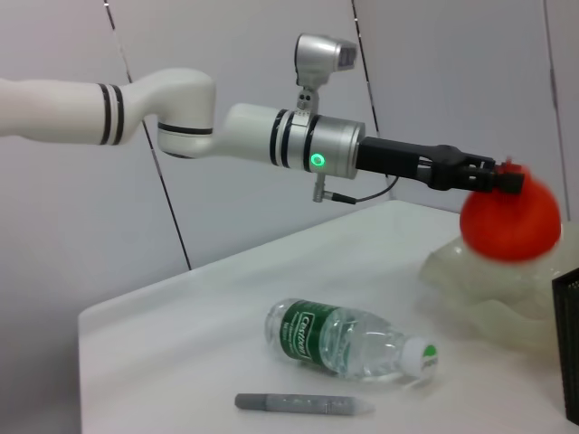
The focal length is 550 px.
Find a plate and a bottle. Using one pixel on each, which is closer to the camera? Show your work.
Plate: pixel (484, 283), depth ≈ 59.5 cm
Bottle: pixel (348, 339), depth ≈ 48.4 cm
Comparison: 48.4 < 59.5
Closer: bottle
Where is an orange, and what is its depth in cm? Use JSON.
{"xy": [508, 218], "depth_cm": 47.4}
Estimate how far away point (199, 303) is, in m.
0.779
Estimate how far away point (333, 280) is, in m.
0.743
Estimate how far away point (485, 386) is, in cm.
45.1
